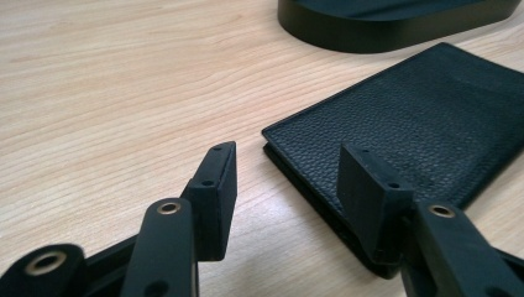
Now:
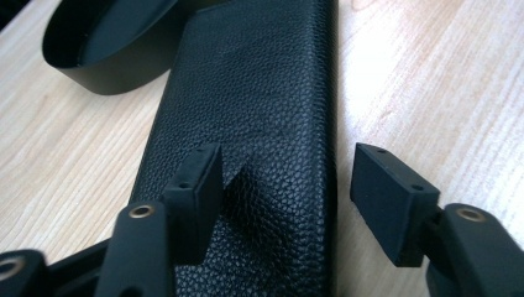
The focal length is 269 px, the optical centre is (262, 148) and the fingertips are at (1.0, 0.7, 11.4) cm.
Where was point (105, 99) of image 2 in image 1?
[302, 43]
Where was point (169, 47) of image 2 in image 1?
[382, 41]
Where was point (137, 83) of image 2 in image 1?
[338, 48]
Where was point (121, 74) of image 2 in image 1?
[336, 37]
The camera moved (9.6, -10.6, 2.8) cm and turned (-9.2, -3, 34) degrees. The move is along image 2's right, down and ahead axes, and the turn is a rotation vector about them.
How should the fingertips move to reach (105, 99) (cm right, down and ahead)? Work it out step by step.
Match in image 1: (302, 43)
Lens distortion: small
With the camera's turn undone = (302, 43) rotated by (9.2, 3, -34) degrees = (235, -18)
Parallax in x = 235 − 105 = 130 px
Pixels from centre = 235 − 262 = -27 px
Depth = (focal length × move right − pixels from centre × move ahead) ÷ parallax = (269 × 9.6 − (-27) × 2.8) ÷ 130 = (2582.4 − (-75.6)) ÷ 130 = 2658 ÷ 130 = 20.4 cm
Right of the camera = (x − centre x) × depth ÷ focal length = (105 − 262) × 20.4 ÷ 269 = -11.9 cm
Down from the camera = (y − centre y) × depth ÷ focal length = (99 − 148) × 20.4 ÷ 269 = -3.7 cm
From the fingertips = (right, down, depth) − fingertips = (-11.9, -3.7, 20.4) − (1.0, 0.7, 11.4) = (-12.9, -4.4, 9.0) cm
Between the fingers? no
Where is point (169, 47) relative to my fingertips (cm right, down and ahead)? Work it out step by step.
Match in image 1: (382, 41)
Lens distortion: small
With the camera's turn undone = (382, 41) rotated by (9.2, 3, -34) degrees = (307, -75)
Parallax in x = 307 − 169 = 138 px
Pixels from centre = 307 − 262 = 45 px
Depth = (focal length × move right − pixels from centre × move ahead) ÷ parallax = (269 × 9.6 − 45 × 2.8) ÷ 138 = (2582.4 − 126) ÷ 138 = 2456.4 ÷ 138 = 17.8 cm
Right of the camera = (x − centre x) × depth ÷ focal length = (169 − 262) × 17.8 ÷ 269 = -6.2 cm
Down from the camera = (y − centre y) × depth ÷ focal length = (47 − 148) × 17.8 ÷ 269 = -6.7 cm
From the fingertips = (right, down, depth) − fingertips = (-6.2, -6.7, 17.8) − (1.0, 0.7, 11.4) = (-7.2, -7.4, 6.4) cm
Between the fingers? no
